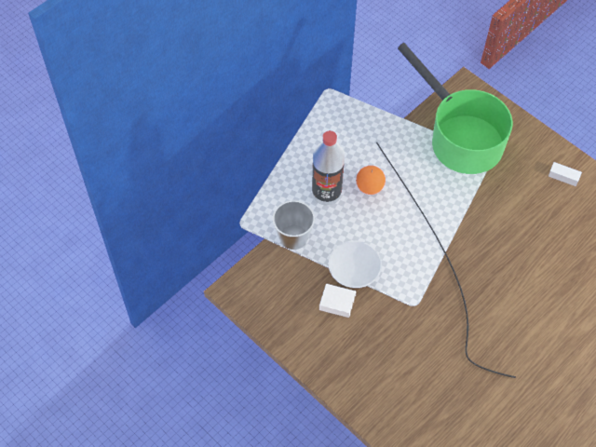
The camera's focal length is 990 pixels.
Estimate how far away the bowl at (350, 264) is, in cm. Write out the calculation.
Actual size ≈ 11.1 cm
Edge pixels: (329, 264), (381, 264)
Size in pixels = 381 − 329 = 52 px
Depth = focal length × actual size ÷ size in pixels = 990 × 11.1 ÷ 52 = 211.3 cm
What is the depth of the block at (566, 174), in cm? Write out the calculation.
Actual size ≈ 6.3 cm
Edge pixels: (552, 169), (579, 179)
Size in pixels = √((579 − 552)² + (179 − 169)²) = 29 px
Depth = focal length × actual size ÷ size in pixels = 990 × 6.3 ÷ 29 = 215.1 cm
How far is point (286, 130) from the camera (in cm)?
275.5
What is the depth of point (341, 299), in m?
2.06
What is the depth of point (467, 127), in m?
2.31
